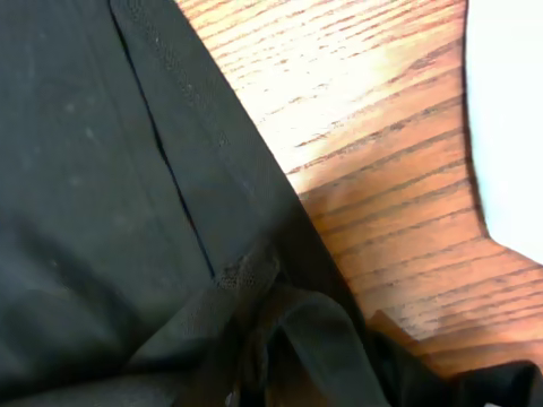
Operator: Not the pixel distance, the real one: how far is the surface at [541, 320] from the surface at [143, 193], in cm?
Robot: Looks like 17.6 centimetres.
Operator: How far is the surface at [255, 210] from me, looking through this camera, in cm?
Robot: That's 16.2 centimetres.
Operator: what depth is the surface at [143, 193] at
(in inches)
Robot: 6.7 inches from the camera.
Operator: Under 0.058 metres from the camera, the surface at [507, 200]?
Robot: No.
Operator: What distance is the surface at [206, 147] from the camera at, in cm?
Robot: Roughly 16.2 centimetres.
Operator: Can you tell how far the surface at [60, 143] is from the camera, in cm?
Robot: 17.2 centimetres or so.
